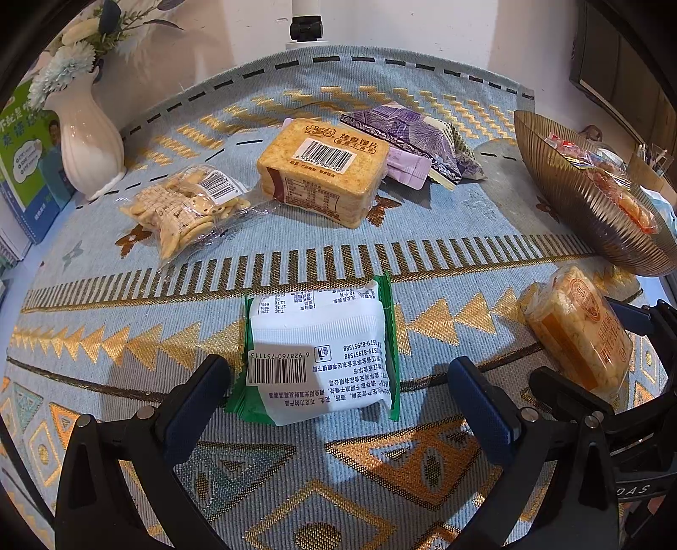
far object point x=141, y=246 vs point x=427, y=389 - Point x=141, y=246
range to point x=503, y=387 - 10 centimetres
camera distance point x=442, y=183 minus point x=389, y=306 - 5 centimetres
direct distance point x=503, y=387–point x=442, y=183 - 14 centimetres
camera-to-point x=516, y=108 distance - 26 centimetres
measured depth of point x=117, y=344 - 11 centimetres
